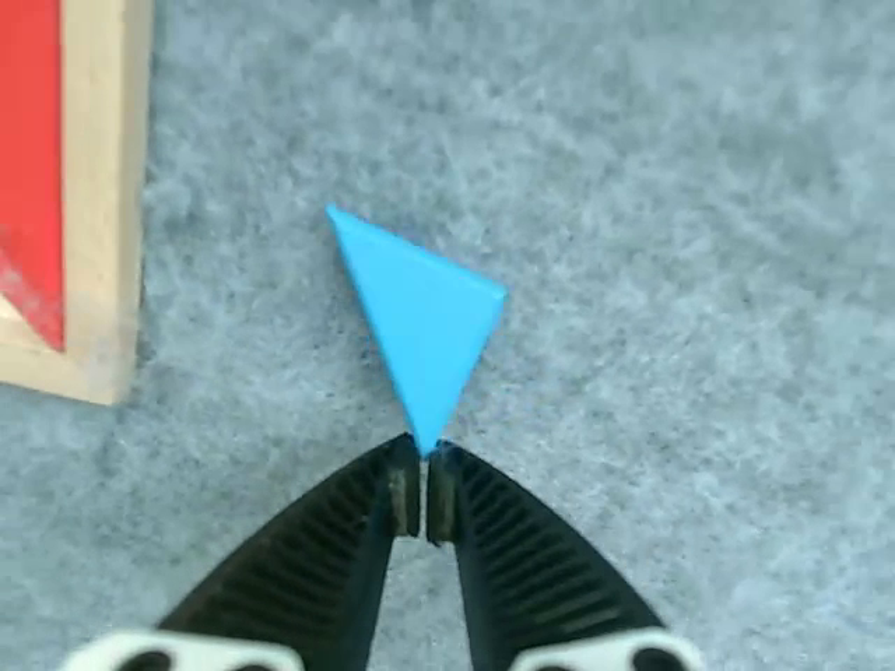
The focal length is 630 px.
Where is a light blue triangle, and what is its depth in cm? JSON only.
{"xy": [434, 311], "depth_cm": 10.8}
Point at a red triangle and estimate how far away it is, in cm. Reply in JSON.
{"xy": [20, 45], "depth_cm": 9.5}
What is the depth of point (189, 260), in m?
0.118
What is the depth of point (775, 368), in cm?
12.4
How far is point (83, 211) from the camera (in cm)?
10.6
